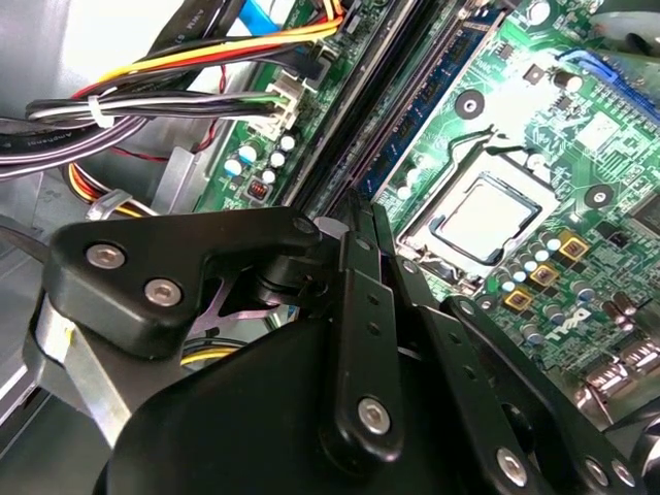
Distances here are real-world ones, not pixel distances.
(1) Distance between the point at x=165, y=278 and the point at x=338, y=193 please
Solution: 12.1cm
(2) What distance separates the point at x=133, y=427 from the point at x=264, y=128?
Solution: 12.0cm
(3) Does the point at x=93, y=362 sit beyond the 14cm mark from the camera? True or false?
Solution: false
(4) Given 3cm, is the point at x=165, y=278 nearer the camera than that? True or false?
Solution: false
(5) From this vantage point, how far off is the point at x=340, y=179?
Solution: 18.4cm
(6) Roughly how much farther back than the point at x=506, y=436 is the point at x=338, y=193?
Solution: 11.6cm
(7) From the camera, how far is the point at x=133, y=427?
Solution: 5.5cm
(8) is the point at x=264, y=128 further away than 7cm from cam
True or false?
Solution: true
